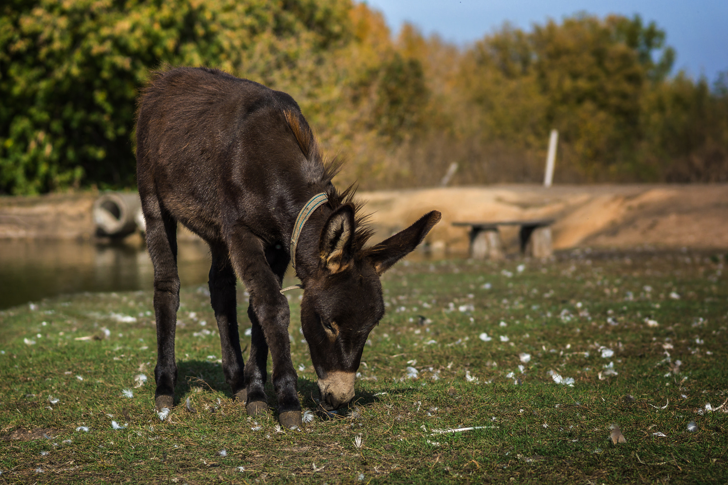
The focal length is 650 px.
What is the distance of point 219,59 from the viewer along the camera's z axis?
905 inches

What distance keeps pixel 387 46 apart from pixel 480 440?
34.4 m

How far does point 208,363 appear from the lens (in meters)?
6.25

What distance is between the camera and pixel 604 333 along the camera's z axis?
7320 millimetres

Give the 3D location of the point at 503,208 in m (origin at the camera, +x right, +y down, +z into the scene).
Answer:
(4.58, -1.11, 21.47)

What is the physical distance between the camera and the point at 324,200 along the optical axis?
14.0 ft

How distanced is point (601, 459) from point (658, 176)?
24.9 metres

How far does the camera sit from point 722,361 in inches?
236

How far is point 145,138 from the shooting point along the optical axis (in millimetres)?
5398

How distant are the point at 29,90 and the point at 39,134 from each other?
5.34 feet

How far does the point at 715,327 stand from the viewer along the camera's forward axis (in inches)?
293

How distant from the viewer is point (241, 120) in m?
4.72

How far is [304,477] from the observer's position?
11.7 ft

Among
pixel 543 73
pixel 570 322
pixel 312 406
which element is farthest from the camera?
pixel 543 73

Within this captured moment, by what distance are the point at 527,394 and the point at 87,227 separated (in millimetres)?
20478

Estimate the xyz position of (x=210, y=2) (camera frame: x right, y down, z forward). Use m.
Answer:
(-5.05, -7.90, 21.53)

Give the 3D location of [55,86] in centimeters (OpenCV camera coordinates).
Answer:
(-1077, -543, 2281)

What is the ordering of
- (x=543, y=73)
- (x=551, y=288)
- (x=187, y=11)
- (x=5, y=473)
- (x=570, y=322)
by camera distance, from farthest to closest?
(x=543, y=73)
(x=187, y=11)
(x=551, y=288)
(x=570, y=322)
(x=5, y=473)

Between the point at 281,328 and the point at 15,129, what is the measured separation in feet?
74.7

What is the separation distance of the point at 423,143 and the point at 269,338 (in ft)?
92.4

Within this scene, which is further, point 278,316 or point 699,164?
point 699,164

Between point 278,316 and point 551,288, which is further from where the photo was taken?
point 551,288

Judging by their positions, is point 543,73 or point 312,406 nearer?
point 312,406
